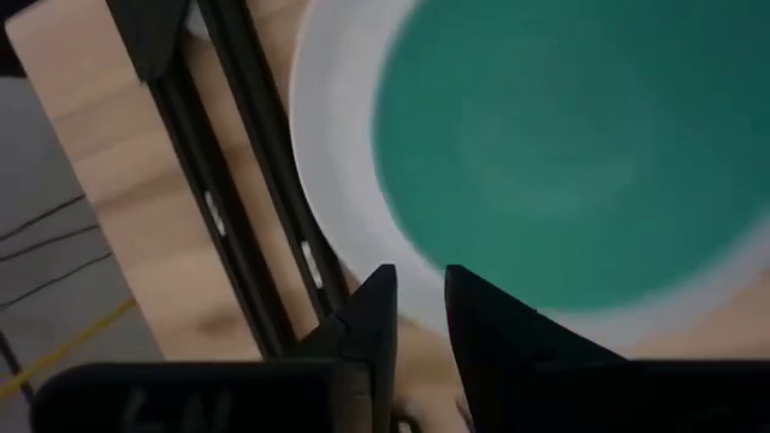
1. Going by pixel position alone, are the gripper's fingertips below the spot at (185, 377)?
No
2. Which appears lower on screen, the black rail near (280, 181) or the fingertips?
The fingertips
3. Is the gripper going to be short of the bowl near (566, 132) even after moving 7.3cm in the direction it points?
Yes
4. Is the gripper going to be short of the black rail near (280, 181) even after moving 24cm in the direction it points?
No
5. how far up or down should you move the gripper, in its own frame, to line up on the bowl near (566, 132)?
3.0cm up
